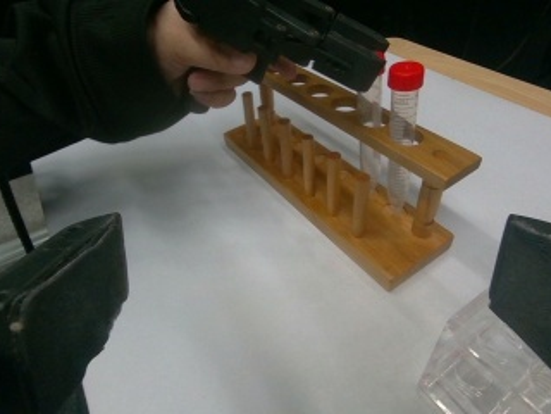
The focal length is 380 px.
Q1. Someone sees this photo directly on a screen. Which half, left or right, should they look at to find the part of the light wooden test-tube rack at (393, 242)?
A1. Right.

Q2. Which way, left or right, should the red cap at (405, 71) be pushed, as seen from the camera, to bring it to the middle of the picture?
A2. Left.

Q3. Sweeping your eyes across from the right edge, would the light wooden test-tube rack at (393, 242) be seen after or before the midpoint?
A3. Before.

